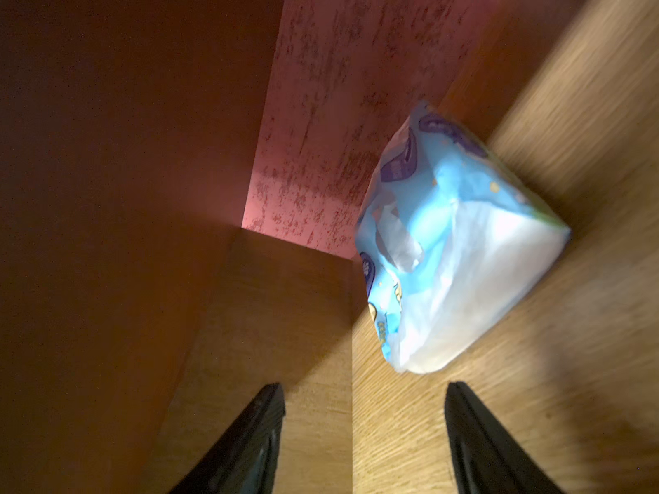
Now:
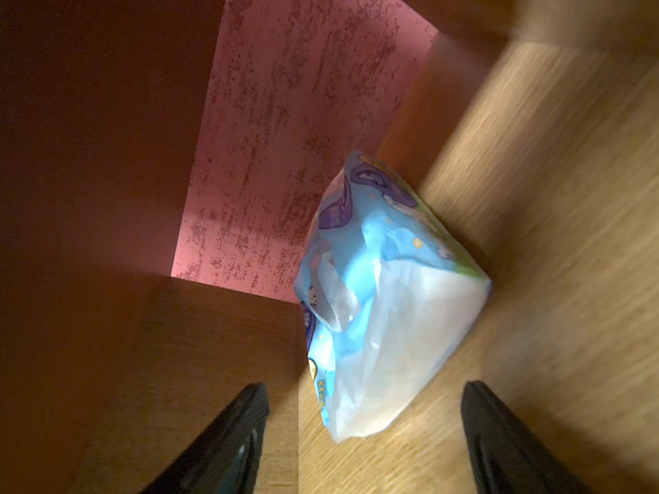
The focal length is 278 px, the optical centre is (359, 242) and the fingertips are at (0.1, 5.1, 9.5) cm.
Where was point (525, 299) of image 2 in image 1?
[608, 249]
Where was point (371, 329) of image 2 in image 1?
[442, 268]
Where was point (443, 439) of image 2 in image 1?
[503, 380]
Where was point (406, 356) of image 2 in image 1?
[472, 299]
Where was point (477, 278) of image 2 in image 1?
[556, 226]
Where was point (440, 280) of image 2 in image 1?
[516, 224]
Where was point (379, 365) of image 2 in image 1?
[446, 303]
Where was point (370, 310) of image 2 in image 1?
[441, 251]
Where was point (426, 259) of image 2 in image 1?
[502, 202]
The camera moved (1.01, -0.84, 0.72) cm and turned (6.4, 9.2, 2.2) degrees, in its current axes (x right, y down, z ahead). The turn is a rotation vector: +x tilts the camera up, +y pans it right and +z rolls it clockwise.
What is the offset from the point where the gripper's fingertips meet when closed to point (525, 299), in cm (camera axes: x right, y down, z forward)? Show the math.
In image 1: (608, 249)
Lens distortion: small, but non-square pixels can throw off triangulation
Depth by eye ≈ 9.8 cm
Right of the camera = (x − centre x) × depth ÷ focal length = (525 − 359) × 9.8 ÷ 278 = 5.9 cm
Down from the camera = (y − centre y) × depth ÷ focal length = (299 − 242) × 9.8 ÷ 278 = 2.0 cm
From the fingertips = (right, down, depth) − fingertips = (5.9, 2.0, 9.8) − (0.1, 5.1, 9.5) = (5.8, -3.1, 0.3) cm
Between the fingers? no
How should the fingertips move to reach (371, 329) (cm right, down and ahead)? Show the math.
In image 1: (442, 268)
Lens distortion: small, but non-square pixels can throw off triangulation
Depth by eye ≈ 10.4 cm
Right of the camera ≈ 0.4 cm
Down from the camera ≈ 3.0 cm
From the fingertips = (right, down, depth) − fingertips = (0.4, 3.0, 10.4) − (0.1, 5.1, 9.5) = (0.3, -2.1, 0.9) cm
Between the fingers? no
